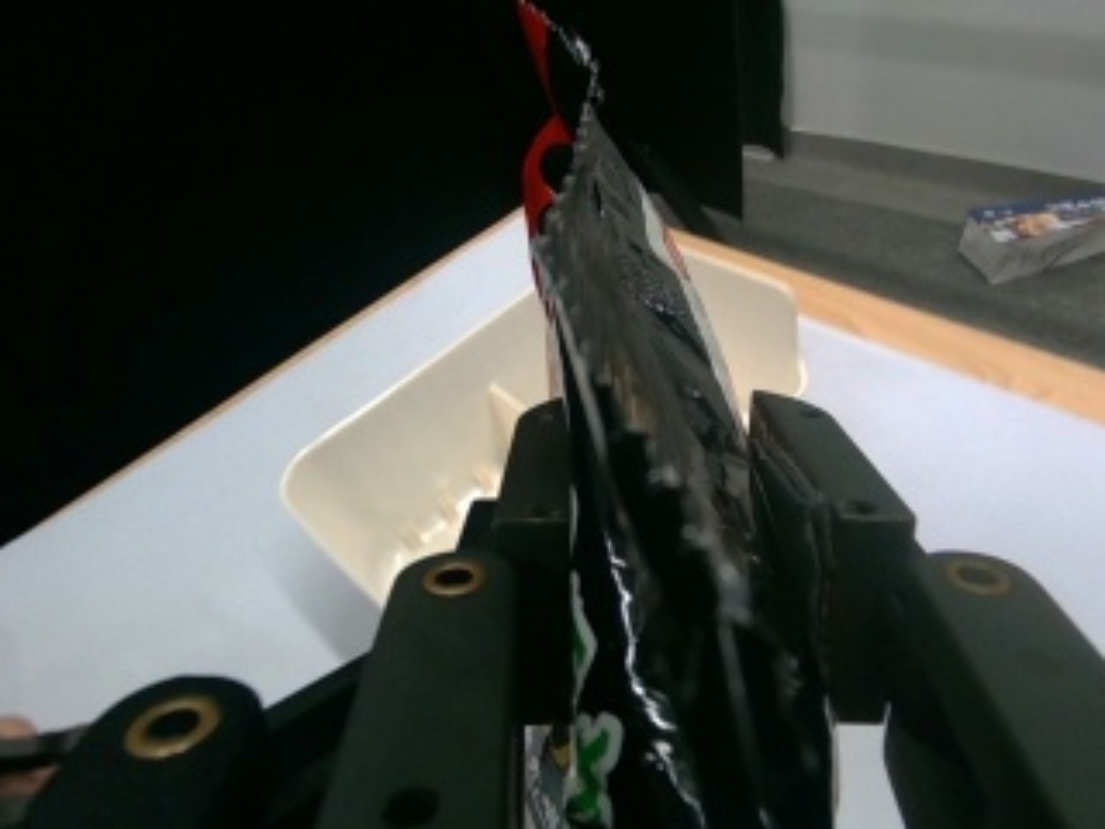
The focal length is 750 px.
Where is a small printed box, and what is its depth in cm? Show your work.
Position in the image: (1023, 236)
Opposite edges: (1046, 202), (1053, 264)
Span in pixels = sqrt((1053 - 1046)**2 + (264 - 202)**2) = 62 px
Real span ~ 12.5 cm
Distance = focal length * real span / span in pixels = 750 * 12.5 / 62 = 151.2 cm
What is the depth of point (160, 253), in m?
1.016
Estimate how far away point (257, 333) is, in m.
1.159
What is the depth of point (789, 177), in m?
1.864
